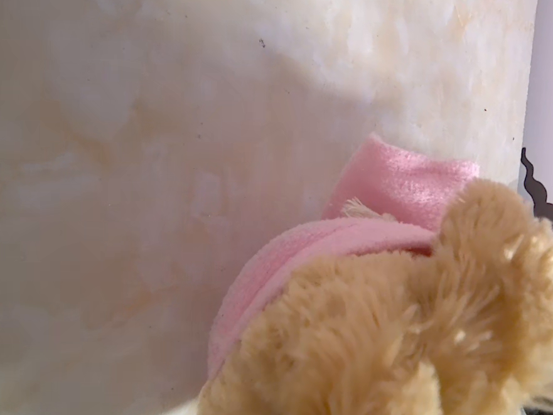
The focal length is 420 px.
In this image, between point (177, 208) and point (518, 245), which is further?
point (177, 208)

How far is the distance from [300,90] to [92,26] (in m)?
0.09

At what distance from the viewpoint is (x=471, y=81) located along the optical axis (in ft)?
1.25

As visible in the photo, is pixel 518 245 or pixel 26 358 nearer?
pixel 518 245

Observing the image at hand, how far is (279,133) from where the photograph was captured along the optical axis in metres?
0.20

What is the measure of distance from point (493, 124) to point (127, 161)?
436mm

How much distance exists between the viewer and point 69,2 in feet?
0.43

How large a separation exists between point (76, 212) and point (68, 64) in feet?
0.13

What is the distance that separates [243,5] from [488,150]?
1.259ft

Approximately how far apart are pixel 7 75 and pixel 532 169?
716mm

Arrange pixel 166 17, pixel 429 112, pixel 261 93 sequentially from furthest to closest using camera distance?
pixel 429 112
pixel 261 93
pixel 166 17

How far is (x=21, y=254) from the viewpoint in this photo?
131 millimetres

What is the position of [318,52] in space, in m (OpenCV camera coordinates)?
(0.023, -0.073, 0.209)

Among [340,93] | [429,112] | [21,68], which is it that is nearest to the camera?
[21,68]

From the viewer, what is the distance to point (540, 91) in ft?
2.02

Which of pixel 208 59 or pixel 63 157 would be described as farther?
pixel 208 59

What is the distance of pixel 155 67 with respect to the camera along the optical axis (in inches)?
5.93

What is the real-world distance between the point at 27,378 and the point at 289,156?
121 mm

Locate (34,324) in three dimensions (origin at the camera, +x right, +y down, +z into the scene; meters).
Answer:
(-0.064, 0.030, 0.136)

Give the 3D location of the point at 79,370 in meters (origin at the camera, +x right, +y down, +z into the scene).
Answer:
(-0.057, 0.046, 0.146)

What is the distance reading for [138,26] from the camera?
14.5 cm

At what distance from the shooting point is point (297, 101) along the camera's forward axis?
202mm

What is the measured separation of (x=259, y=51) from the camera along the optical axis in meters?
0.18
